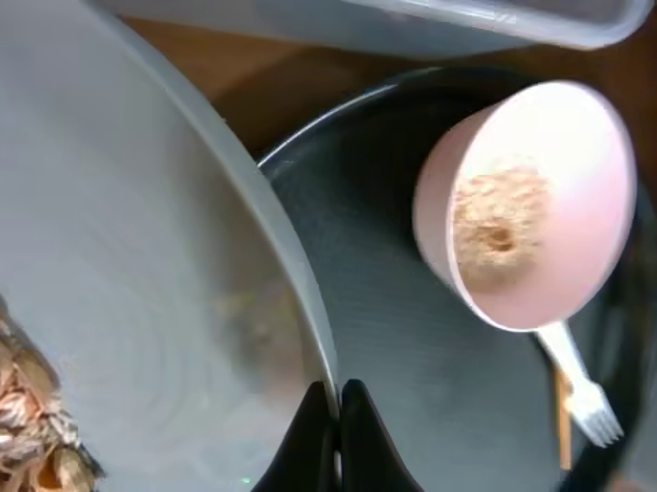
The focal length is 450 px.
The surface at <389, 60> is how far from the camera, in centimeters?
21.7 cm.
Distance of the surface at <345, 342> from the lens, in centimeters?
23.5 cm or so.
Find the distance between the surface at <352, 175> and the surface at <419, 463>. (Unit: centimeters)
18.3 cm
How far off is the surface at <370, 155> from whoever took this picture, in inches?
It's 8.6 in away.
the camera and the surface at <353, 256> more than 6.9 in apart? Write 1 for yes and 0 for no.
1
